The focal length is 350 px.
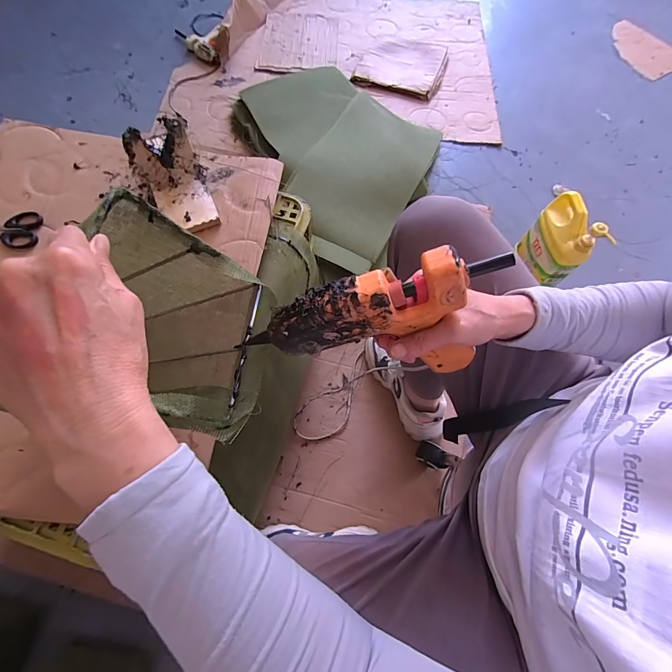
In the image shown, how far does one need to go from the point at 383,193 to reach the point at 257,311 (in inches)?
27.78

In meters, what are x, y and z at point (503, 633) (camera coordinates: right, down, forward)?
(0.151, 0.268, 0.315)

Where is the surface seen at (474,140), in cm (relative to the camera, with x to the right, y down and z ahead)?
(42.8, -60.1, 107.4)

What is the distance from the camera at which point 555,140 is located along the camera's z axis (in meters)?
1.074

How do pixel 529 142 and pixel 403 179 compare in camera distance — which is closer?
pixel 403 179

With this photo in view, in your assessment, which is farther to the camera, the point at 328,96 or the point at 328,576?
the point at 328,96

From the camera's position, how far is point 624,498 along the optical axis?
219 millimetres

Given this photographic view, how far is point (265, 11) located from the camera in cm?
125.5

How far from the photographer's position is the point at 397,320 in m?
0.270

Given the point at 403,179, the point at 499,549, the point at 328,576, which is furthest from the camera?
the point at 403,179

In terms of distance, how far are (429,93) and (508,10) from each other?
0.615 meters

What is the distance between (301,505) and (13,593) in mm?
520

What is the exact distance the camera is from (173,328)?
18.07 inches

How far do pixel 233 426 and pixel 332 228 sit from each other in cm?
66.6

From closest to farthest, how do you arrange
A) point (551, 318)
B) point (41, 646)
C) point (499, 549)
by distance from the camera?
point (551, 318) < point (499, 549) < point (41, 646)

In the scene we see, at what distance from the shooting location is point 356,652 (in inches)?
7.90

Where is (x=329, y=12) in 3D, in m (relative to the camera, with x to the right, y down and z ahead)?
(-0.025, -1.206, 1.301)

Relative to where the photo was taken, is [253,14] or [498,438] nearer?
[498,438]

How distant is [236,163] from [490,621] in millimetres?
672

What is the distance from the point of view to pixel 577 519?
229 mm

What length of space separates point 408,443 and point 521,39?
4.897 feet

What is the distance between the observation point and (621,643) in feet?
0.565

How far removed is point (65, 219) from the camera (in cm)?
52.7
